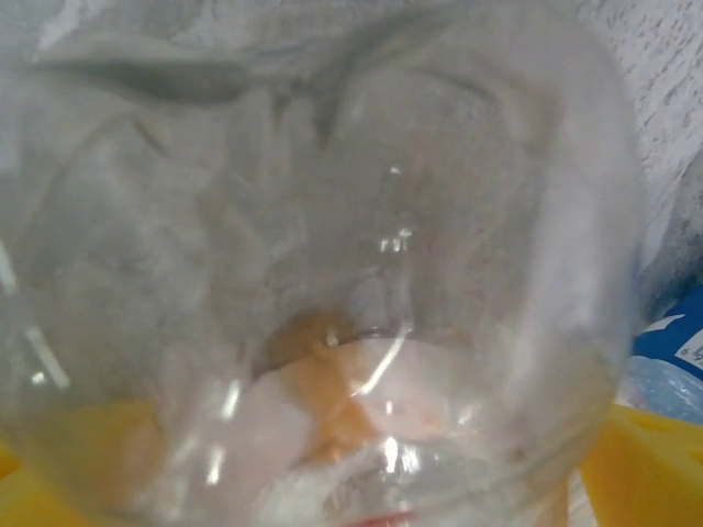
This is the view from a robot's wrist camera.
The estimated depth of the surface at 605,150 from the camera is 9.9 centimetres.
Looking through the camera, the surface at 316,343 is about 9.7 centimetres away.
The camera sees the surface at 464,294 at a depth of 10.6 centimetres.
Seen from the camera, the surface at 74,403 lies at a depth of 8.3 centimetres.
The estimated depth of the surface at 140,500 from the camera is 8.9 centimetres.
